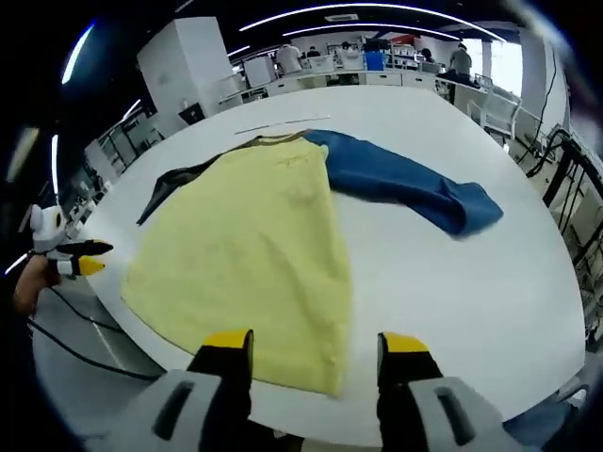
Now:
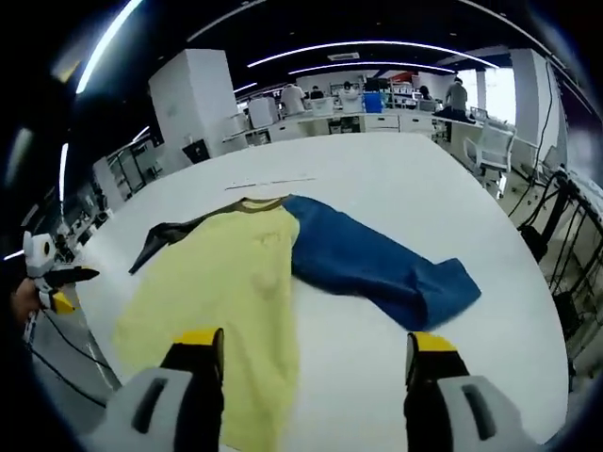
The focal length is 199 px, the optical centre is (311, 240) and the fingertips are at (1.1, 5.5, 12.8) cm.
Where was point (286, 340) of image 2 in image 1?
[335, 241]
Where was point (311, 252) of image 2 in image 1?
[345, 168]
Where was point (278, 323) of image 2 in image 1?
[322, 227]
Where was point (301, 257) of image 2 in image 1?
[336, 171]
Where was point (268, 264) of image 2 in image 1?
[299, 180]
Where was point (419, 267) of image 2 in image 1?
[448, 184]
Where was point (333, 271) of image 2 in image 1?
[371, 182]
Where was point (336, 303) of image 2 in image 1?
[378, 208]
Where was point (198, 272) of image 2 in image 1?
[219, 200]
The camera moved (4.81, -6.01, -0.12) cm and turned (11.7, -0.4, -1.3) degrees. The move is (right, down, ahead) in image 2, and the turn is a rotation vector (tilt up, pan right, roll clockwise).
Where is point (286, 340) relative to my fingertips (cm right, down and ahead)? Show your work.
In image 1: (335, 241)
Lens distortion: too large to triangulate
Depth ≈ 18.1 cm
Right of the camera ≈ -2.5 cm
Down from the camera ≈ 10.1 cm
From the fingertips = (right, down, depth) - fingertips = (-2.5, 10.1, 18.1) - (1.1, 5.5, 12.8) = (-3.6, 4.6, 5.3) cm
Is that point where the fingertips would close? no
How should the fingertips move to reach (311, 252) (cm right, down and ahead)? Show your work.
In image 1: (345, 168)
Lens distortion: too large to triangulate
Depth ≈ 27.1 cm
Right of the camera = (x - centre x) · depth / focal length = (311 - 311) · 27.1 / 199 = 0.0 cm
Down from the camera = (y - centre y) · depth / focal length = (252 - 240) · 27.1 / 199 = 1.6 cm
From the fingertips = (right, down, depth) - fingertips = (0.0, 1.6, 27.1) - (1.1, 5.5, 12.8) = (-1.1, -3.9, 14.3) cm
Is that point where the fingertips would close? no
